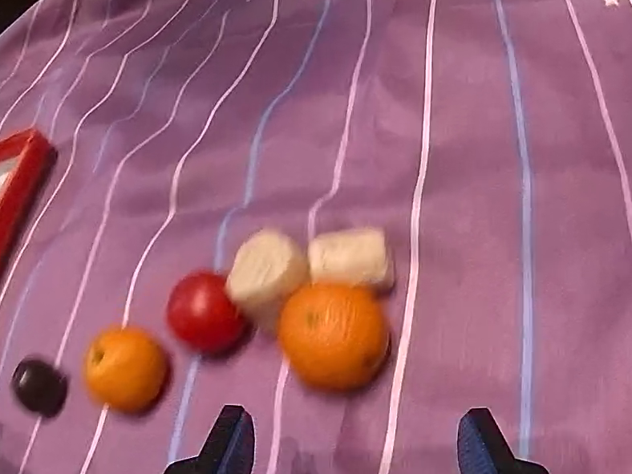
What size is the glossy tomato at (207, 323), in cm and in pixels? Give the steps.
Actual size: about 3.1 cm
Edge pixels: (184, 278), (222, 352)
Apparent size = sqrt((222 - 184)^2 + (352 - 278)^2) = 83 px
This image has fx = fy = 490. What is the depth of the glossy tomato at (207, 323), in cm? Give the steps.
Distance = focal length * actual size / apparent size = 490 * 3.1 / 83 = 18.3 cm
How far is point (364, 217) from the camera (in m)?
0.198
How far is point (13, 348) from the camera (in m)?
0.223
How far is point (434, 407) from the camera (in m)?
0.155
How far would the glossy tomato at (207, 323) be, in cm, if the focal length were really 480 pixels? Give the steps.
Distance = focal length * actual size / apparent size = 480 * 3.1 / 83 = 17.9 cm
